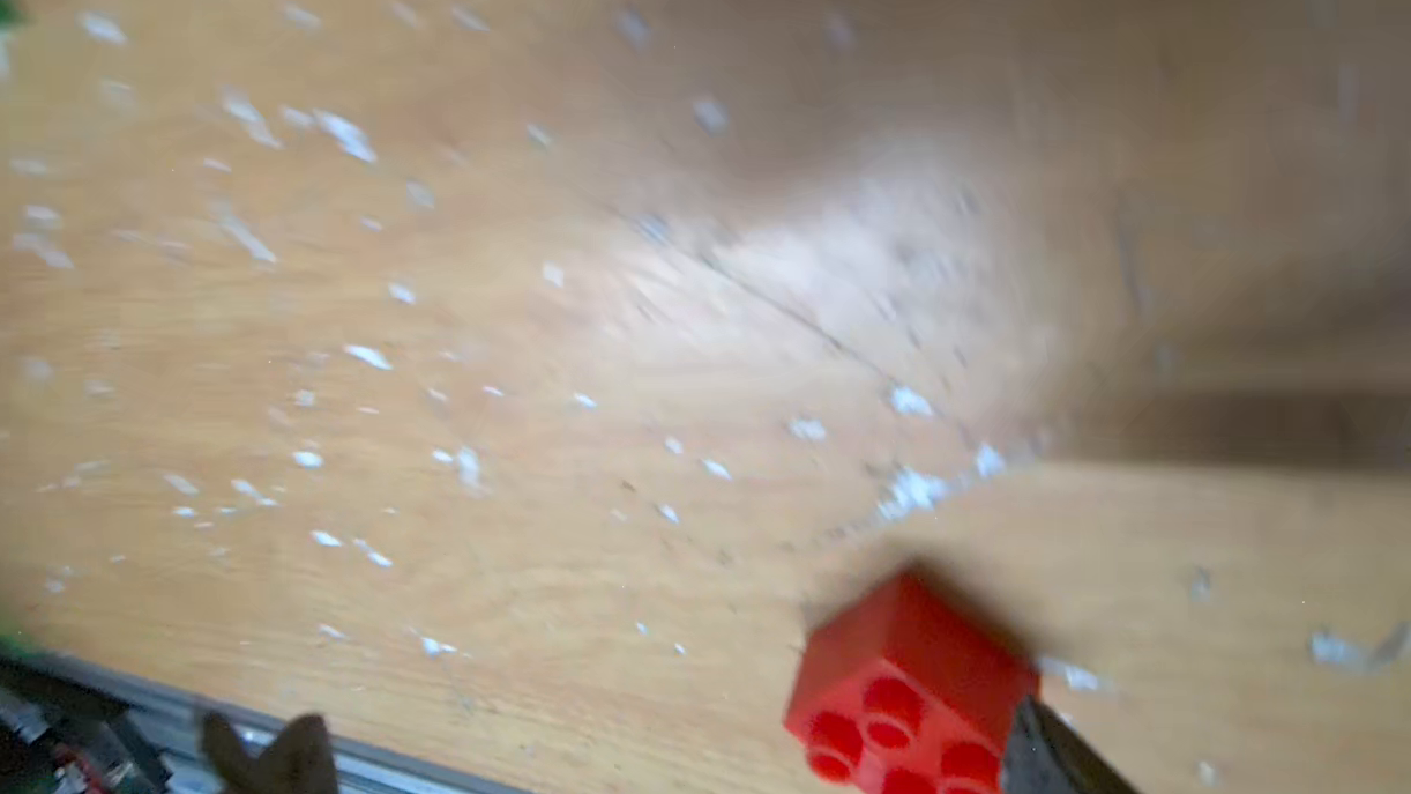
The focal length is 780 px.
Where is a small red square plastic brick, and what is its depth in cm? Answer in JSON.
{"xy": [910, 688], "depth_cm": 12.5}
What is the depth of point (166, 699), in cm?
34.8
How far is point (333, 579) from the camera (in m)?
0.228
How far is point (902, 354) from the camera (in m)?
0.118
